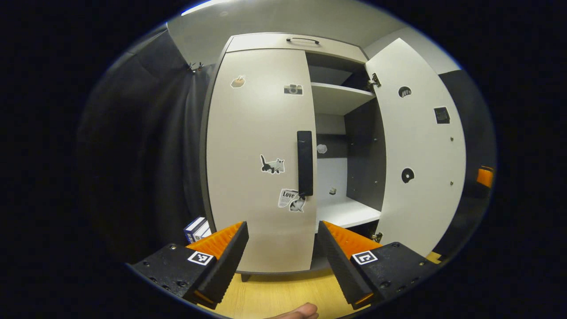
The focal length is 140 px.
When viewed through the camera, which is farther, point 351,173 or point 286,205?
point 351,173

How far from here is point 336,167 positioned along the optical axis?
2.032 ft

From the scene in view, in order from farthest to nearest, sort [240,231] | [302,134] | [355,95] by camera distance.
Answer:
[355,95], [302,134], [240,231]

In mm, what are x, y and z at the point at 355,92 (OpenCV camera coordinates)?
(225, -244, 350)

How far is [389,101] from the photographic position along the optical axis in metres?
0.28

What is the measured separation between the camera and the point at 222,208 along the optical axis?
291 millimetres

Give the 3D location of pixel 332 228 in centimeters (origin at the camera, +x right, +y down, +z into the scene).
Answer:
(5.0, 7.7, 12.3)

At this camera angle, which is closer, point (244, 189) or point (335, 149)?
point (244, 189)

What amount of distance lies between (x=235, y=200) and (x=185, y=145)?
2.139ft

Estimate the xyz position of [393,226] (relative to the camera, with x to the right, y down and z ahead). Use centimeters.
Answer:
(31.3, 20.8, 27.0)

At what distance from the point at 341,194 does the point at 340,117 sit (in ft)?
1.38

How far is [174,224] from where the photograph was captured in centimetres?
50.3

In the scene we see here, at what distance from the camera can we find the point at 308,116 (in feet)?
0.99

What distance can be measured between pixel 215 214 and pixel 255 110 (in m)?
0.29

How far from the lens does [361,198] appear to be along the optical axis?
49.4cm

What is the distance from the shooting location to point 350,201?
0.54 m

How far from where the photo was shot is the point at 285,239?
0.31 metres

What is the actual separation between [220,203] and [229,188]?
49 millimetres

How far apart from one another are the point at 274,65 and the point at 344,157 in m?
0.52

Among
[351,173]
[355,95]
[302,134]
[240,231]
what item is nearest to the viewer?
[240,231]

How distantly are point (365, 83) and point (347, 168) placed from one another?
0.43 m

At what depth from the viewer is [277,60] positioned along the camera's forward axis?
0.30m

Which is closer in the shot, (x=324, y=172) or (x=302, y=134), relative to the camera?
(x=302, y=134)
